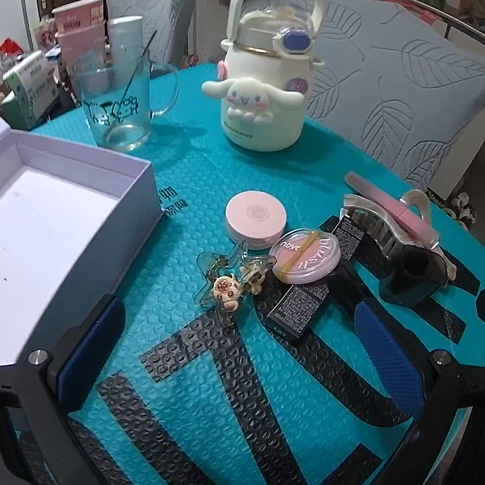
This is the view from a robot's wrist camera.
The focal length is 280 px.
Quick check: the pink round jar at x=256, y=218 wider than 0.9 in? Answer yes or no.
Yes.
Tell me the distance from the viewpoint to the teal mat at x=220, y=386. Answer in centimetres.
It's roughly 15.7 cm from the lens.
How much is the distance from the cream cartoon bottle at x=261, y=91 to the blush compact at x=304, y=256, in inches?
My estimate is 5.8 in.
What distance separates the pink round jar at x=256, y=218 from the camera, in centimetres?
Its depth is about 22.2 cm.
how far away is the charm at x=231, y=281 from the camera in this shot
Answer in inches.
The depth is 6.8 in.
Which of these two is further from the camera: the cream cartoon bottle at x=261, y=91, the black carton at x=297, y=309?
The cream cartoon bottle sits farther back.
